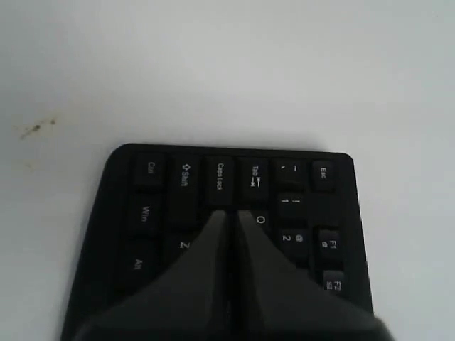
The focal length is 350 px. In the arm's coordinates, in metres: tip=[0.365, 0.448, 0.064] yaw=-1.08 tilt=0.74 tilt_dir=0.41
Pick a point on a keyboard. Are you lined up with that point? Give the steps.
Keyboard: at (160, 192)
Going straight down, the gripper lands at: (216, 269)
Error right in the image ≈ -0.032 m
Error up in the image ≈ 0.038 m
Image right, in the arm's axes = (cos(yaw), sin(yaw)) = (cos(-1.08), sin(-1.08)) = (0.471, -0.882)
Image up, in the arm's axes = (-sin(yaw), cos(yaw)) = (0.882, 0.471)
Move = error right × image right + error up × image up = -0.032 × (0.471, -0.882) + 0.038 × (0.882, 0.471) = (0.018, 0.046) m
New position = tip + move = (0.365, 0.448) + (0.018, 0.046) = (0.383, 0.494) m
Length of the move = √(0.018² + 0.046²) = 0.049 m
Lined up (within 0.02 m)? 0.049 ≥ 0.02, so no
